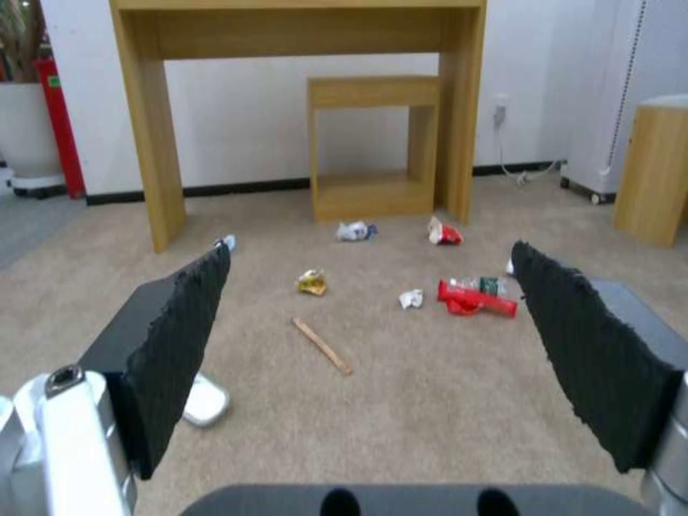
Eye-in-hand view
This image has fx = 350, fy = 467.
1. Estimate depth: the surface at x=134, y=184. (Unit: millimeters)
1886 mm.
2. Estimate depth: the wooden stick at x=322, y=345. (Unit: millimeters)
900 mm.
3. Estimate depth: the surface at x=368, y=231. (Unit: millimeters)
1449 mm.
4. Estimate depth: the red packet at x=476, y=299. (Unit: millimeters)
1008 mm.
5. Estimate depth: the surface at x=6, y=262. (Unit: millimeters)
1358 mm.
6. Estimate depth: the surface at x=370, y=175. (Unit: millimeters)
1904 mm.
